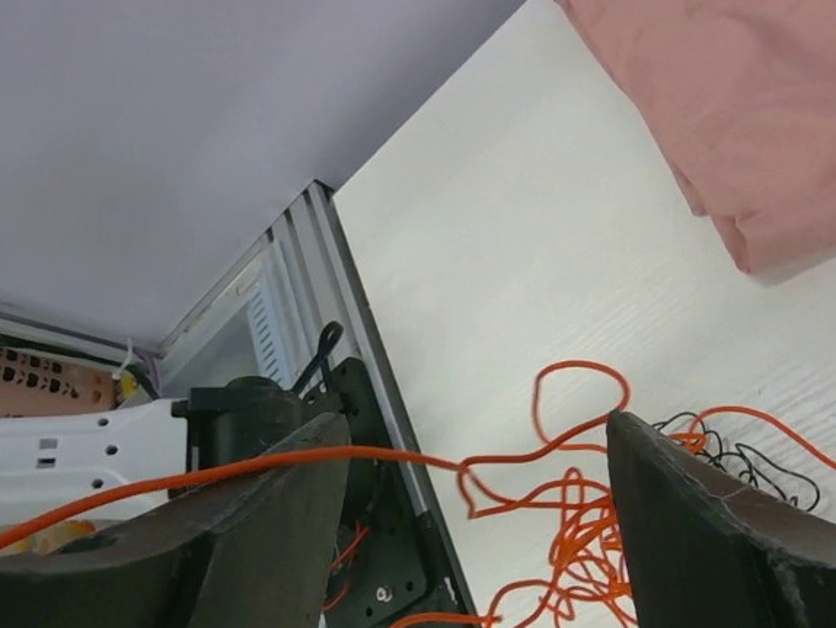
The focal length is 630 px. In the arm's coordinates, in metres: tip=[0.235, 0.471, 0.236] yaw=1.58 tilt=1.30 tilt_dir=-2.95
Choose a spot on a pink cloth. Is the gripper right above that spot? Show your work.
Pink cloth: at (825, 105)
Spot straight below the gripper: (725, 510)
Error right in the image ≈ 0.085 m
Error up in the image ≈ 0.195 m
Image right, in the arm's axes = (cos(yaw), sin(yaw)) = (cos(1.58), sin(1.58)) = (-0.009, 1.000)
Image up, in the arm's axes = (-sin(yaw), cos(yaw)) = (-1.000, -0.009)
Move = error right × image right + error up × image up = 0.085 × (-0.009, 1.000) + 0.195 × (-1.000, -0.009) = (-0.196, 0.083) m
Goal = tip + move = (0.235, 0.471) + (-0.196, 0.083) = (0.039, 0.554) m
Distance to move = √((-0.196)² + 0.083²) = 0.213 m
Lined up (within 0.02 m)? 0.213 ≥ 0.02, so no
